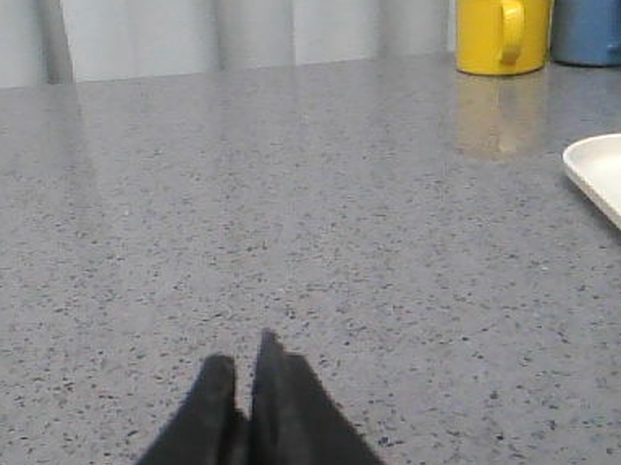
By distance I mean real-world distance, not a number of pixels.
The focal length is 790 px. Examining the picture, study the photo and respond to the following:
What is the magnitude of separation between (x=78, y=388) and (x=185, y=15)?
1.573 feet

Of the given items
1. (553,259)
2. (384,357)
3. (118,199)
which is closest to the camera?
(384,357)

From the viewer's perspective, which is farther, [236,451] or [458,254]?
[458,254]

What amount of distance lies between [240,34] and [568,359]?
1.683ft

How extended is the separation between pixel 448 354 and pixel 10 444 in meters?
0.144

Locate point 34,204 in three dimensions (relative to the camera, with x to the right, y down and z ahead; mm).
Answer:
(-152, -16, 429)

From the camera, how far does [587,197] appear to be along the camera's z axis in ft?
1.268

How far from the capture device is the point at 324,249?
0.353 metres

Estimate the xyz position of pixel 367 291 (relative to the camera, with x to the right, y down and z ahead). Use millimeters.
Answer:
(23, 23, 315)

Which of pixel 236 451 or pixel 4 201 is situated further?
pixel 4 201

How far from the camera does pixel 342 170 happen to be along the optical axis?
44.6 centimetres

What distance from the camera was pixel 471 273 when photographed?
0.324m

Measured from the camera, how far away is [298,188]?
16.78 inches

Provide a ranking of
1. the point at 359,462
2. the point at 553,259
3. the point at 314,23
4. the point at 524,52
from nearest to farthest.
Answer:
the point at 359,462 → the point at 553,259 → the point at 524,52 → the point at 314,23

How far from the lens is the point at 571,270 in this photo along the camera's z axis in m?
0.322

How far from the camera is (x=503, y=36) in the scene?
588mm

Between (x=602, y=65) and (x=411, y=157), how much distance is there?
23.7cm

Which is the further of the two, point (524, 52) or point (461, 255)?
point (524, 52)

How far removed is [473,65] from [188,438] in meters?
0.568

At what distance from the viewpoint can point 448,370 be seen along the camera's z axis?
26.3 cm

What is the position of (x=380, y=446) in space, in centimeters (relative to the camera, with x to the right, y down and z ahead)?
(2.1, 6.3, 23.7)

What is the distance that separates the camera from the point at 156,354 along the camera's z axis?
28.2 centimetres

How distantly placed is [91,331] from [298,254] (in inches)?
3.84
